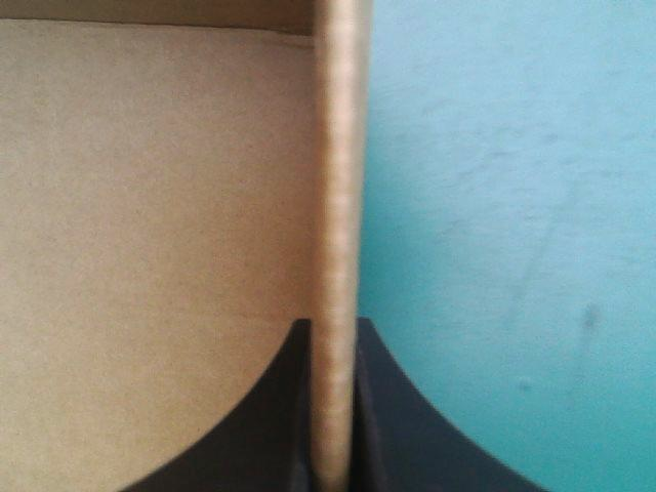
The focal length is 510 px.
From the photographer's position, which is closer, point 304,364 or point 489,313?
point 304,364

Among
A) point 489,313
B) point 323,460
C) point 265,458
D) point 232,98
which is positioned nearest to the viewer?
point 265,458

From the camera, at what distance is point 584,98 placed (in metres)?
0.197

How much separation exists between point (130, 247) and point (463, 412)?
0.500ft

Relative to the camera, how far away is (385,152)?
0.673ft

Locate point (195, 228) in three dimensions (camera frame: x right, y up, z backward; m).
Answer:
(-0.040, -0.002, -0.155)

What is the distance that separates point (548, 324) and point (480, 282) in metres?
0.033

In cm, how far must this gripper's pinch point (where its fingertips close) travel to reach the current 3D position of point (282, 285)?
4.1

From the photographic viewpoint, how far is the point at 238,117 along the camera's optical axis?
148 millimetres

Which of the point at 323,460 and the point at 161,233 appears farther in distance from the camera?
the point at 161,233

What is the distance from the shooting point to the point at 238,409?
8.1 cm

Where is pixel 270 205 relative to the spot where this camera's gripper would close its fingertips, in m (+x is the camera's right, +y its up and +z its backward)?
(-0.018, 0.037, -0.030)

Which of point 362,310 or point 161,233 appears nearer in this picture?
point 161,233

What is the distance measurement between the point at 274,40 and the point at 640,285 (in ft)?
0.562

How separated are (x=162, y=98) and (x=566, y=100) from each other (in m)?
0.149

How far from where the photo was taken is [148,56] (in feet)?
0.479

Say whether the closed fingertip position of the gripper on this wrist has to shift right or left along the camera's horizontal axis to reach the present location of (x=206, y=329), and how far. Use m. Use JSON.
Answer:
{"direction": "left", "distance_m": 0.040}

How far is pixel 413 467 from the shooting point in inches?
2.54

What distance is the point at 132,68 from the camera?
5.78 inches

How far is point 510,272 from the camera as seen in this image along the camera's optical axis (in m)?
0.208

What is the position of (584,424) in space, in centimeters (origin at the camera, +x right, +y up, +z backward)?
(10.8, -8.5, -21.5)

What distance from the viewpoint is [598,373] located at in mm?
211

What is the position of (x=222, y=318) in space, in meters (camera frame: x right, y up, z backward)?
(-0.033, -0.031, -0.161)

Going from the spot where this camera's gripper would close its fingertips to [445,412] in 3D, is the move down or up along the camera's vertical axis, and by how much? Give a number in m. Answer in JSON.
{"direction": "down", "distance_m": 0.049}

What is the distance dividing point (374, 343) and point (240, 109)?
0.080m

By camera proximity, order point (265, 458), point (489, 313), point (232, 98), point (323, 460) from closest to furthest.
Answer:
point (265, 458) → point (323, 460) → point (232, 98) → point (489, 313)
